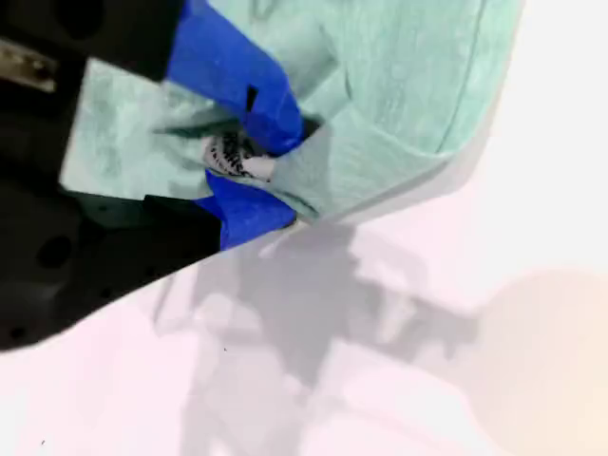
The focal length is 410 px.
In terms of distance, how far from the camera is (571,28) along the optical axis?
0.082 meters

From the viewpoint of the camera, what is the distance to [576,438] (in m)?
0.078

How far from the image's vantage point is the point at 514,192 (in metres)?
0.086

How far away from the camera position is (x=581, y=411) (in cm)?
7.8

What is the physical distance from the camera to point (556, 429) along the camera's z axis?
0.262 ft

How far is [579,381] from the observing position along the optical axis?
79mm
